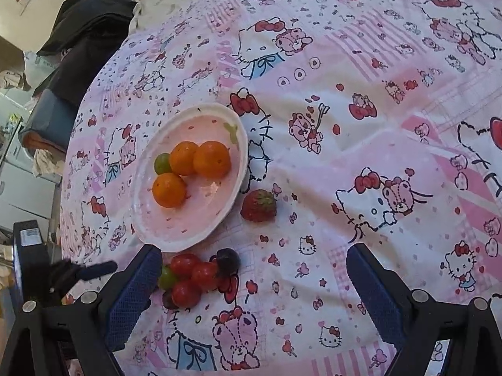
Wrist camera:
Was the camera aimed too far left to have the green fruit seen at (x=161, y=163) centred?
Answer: No.
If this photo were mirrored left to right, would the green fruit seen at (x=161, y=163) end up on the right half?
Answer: Yes.
